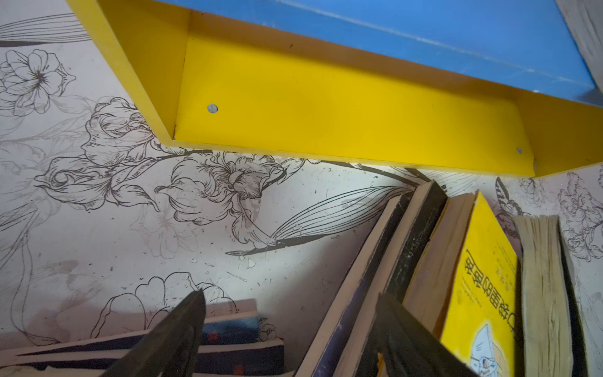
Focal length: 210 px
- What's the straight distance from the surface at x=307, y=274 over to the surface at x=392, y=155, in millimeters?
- 160 millimeters
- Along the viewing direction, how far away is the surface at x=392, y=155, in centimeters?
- 25.0 centimeters
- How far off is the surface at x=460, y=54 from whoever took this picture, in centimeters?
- 11.1 centimeters
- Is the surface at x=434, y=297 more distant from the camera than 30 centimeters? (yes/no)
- No
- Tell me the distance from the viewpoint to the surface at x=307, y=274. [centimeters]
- 20.0 centimeters
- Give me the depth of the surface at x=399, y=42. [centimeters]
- 10.4 centimeters
